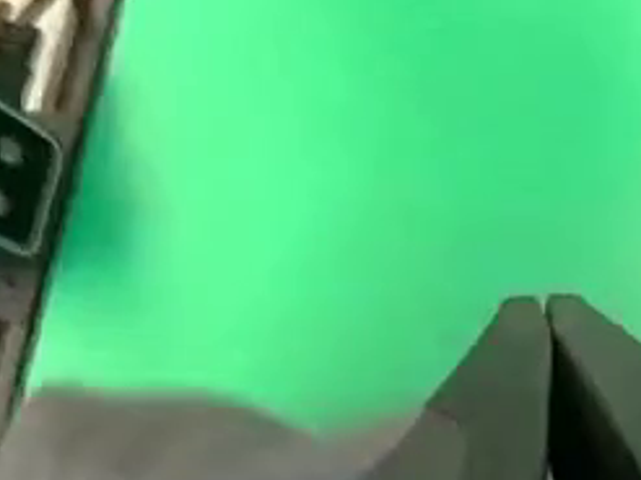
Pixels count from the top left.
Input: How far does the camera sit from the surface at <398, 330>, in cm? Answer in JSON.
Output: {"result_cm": 26.1}
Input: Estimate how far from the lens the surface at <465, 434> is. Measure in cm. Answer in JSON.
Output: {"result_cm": 6.9}
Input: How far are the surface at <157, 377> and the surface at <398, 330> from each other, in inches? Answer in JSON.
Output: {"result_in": 3.1}
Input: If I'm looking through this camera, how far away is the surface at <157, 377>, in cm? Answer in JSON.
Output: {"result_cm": 28.3}
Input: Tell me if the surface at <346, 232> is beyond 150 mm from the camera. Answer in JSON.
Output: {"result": true}
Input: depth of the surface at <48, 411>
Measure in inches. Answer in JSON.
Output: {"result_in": 11.2}
